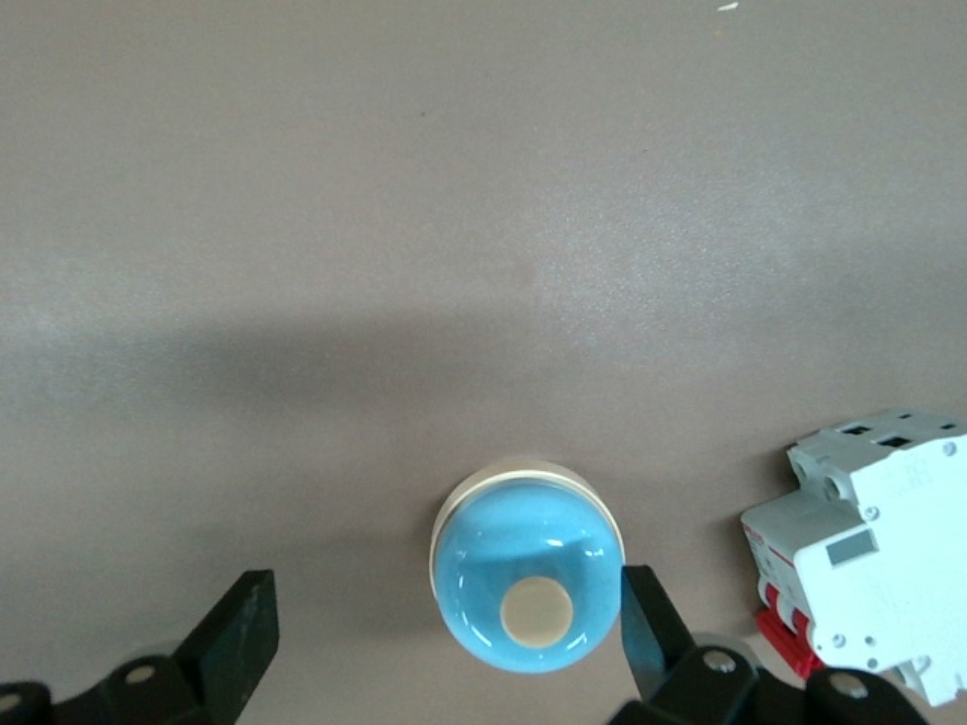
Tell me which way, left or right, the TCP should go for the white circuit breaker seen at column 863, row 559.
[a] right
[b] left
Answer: [a]
